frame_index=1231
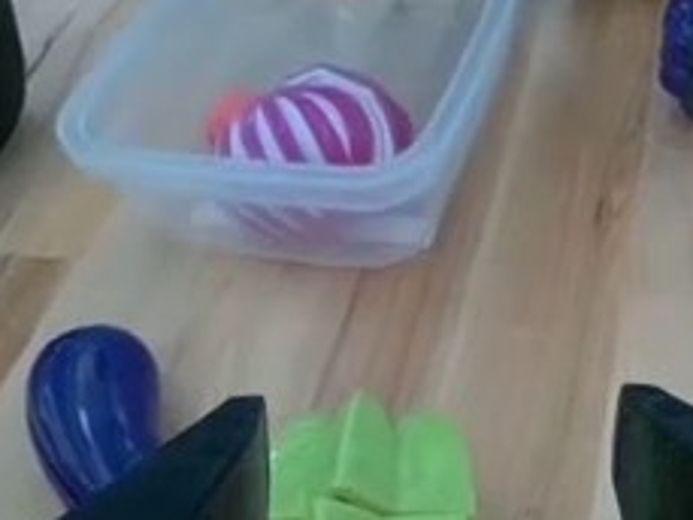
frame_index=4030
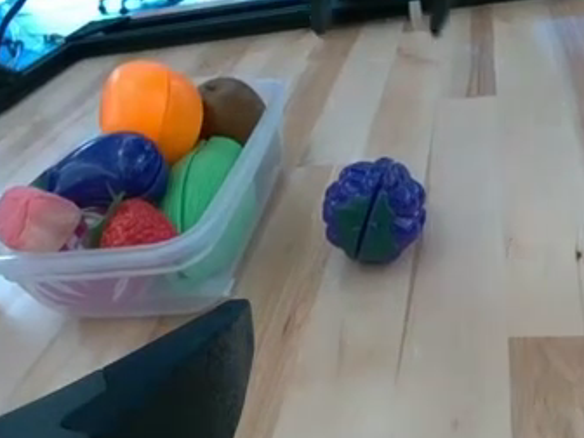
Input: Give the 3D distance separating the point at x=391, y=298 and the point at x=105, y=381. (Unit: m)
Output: Looks like 0.194 metres.
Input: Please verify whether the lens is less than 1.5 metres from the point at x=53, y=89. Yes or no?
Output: yes
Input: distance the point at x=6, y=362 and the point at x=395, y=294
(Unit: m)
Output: They're about 0.191 metres apart.
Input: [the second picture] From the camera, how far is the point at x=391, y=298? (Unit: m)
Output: Estimated at 0.256 metres.
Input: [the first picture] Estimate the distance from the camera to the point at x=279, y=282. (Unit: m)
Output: I'd say 0.304 metres.
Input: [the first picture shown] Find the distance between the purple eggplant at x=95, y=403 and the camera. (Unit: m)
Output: That's 0.246 metres.
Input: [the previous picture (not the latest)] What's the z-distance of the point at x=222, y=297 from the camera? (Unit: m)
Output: Its depth is about 0.304 metres.
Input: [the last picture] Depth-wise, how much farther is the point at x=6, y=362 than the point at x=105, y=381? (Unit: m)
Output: The point at x=6, y=362 is farther by 0.217 metres.
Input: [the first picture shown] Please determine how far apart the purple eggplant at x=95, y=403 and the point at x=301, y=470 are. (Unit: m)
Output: roughly 0.064 metres
